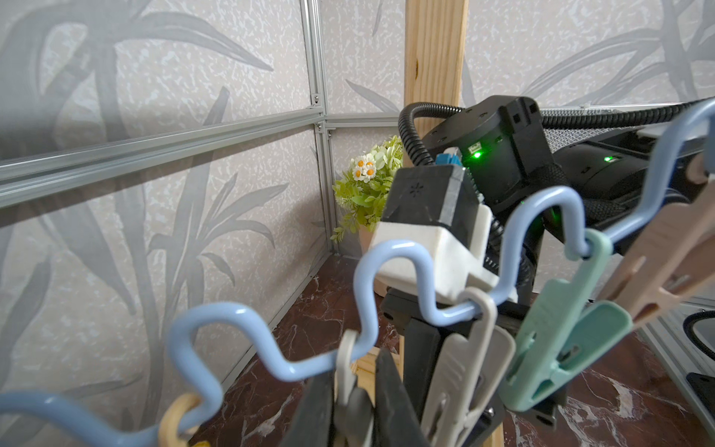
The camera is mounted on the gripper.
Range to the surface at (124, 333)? Close to 32 centimetres.
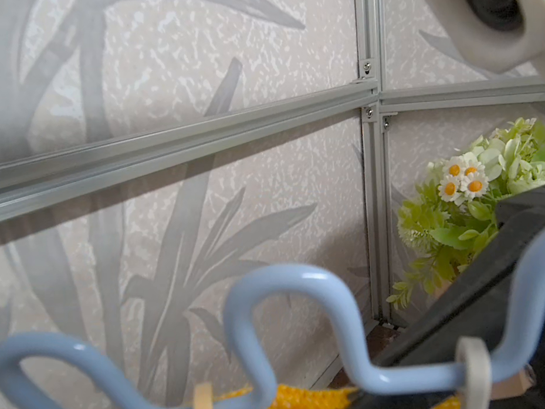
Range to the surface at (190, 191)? Close to 41 centimetres.
